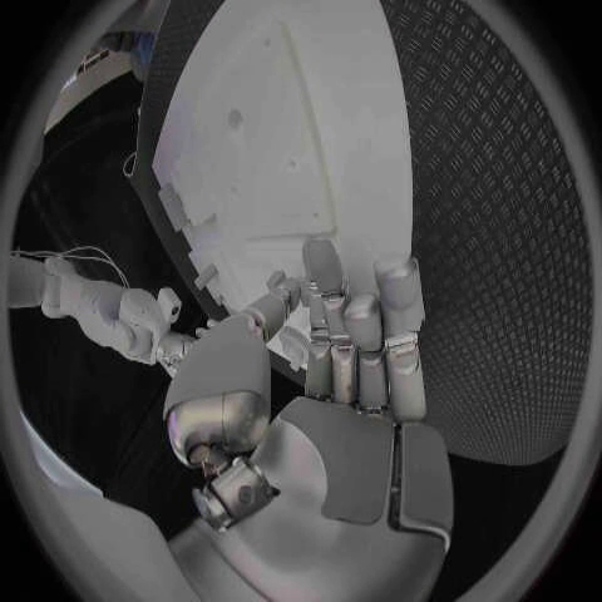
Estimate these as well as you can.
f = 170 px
Q1. camera to pixel [425, 266] distance pls
Answer in a sentence.
A1. Relative to the camera, pixel [425, 266] sits at a depth of 9.2 centimetres.

Q2. Find the depth of pixel [171, 228]. Tell me briefly.
A2. The camera's distance to pixel [171, 228] comes out to 32.9 centimetres.

Q3. What's the range from the camera to pixel [366, 172]? Tell me briefly.
A3. The distance between the lens and pixel [366, 172] is 7.9 centimetres.

